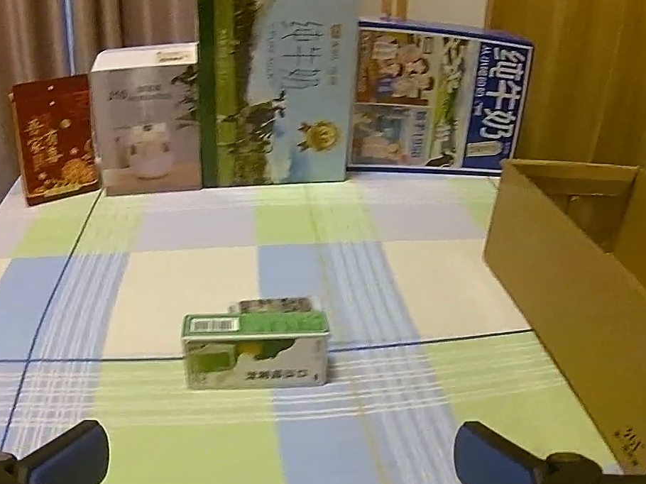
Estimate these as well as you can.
How wide do my fingers need to spread to hold the small green rectangular carton at <270, 348>?
(1) 0.040 meters (2) 0.063 meters (3) 0.026 meters
Answer:
2
Along whichever side is longest, how long is the small green rectangular carton at <270, 348>?
(1) 0.235 meters (2) 0.114 meters (3) 0.055 meters
Answer:
2
At what distance from the camera does the small green rectangular carton at <270, 348> appear?
(1) 0.229 meters (2) 0.418 meters
Answer:
2
Tell me the distance between the small green rectangular carton at <270, 348> and the brown cardboard box at <589, 245>.
(1) 0.282 meters (2) 0.614 meters
Answer:
1
